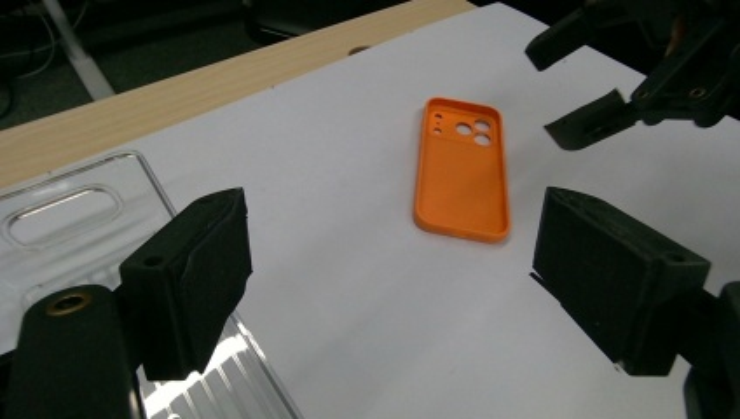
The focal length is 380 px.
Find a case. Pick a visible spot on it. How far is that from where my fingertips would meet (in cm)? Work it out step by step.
Where the fingertips would meet: at (403, 216), depth ≈ 11.2 cm
Case: at (463, 171), depth ≈ 33.3 cm
Ahead = object depth - fingertip depth = 33.3 - 11.2 = 22.1 cm
Right of the fingertips ≈ 7.3 cm
Down from the fingertips ≈ -3.5 cm
Total distance = √(ahead² + right² + down²) = √(22.1² + 7.3² + (-3.5)²) = 23.5 cm
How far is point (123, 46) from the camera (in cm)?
143.7
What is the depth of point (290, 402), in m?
0.210
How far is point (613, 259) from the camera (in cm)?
7.6
